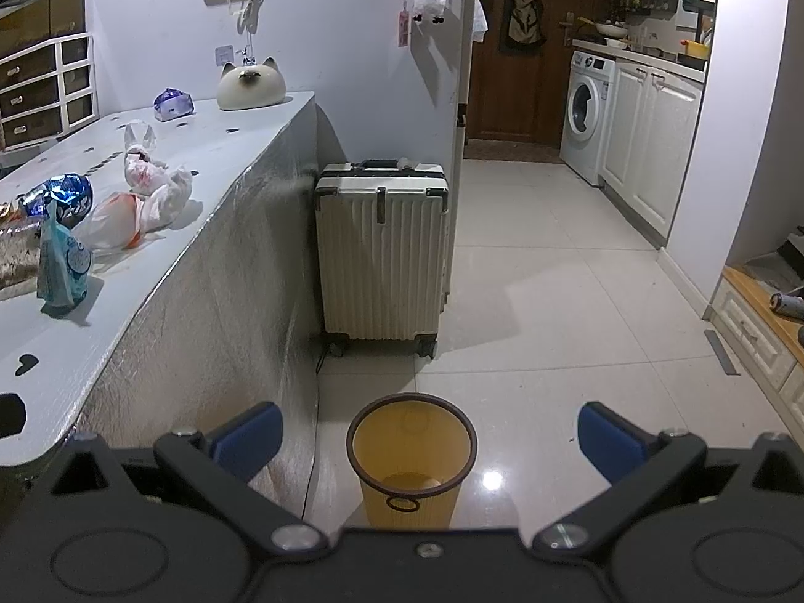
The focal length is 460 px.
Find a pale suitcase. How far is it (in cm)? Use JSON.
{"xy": [381, 217], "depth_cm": 115.9}
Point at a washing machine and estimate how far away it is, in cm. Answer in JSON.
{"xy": [593, 74], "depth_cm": 253.9}
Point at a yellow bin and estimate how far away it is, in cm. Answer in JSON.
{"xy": [411, 447], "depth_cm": 99.3}
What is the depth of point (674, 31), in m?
2.284
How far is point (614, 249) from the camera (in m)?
2.100
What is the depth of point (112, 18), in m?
0.939
